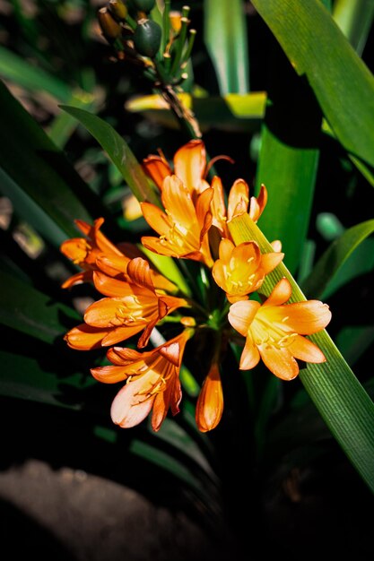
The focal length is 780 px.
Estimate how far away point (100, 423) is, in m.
0.626
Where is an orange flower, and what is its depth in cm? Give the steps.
Location: (123, 309)
Opposite edges: (68, 344), (154, 289)
Apparent span = sqrt((154 - 68)^2 + (344 - 289)^2) = 102 px
Physical span ≈ 6.1 cm
Depth = focal length * physical span / apparent span = 780 * 6.1 / 102 = 46.6 cm
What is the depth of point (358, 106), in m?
0.544
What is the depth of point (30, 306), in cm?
54.9
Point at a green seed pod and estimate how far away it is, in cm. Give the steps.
Location: (147, 38)
Opposite edges: (147, 20), (147, 56)
Apparent span = 56 - 20 = 36 px
Physical span ≈ 2.2 cm
Depth = focal length * physical span / apparent span = 780 * 2.2 / 36 = 47.7 cm
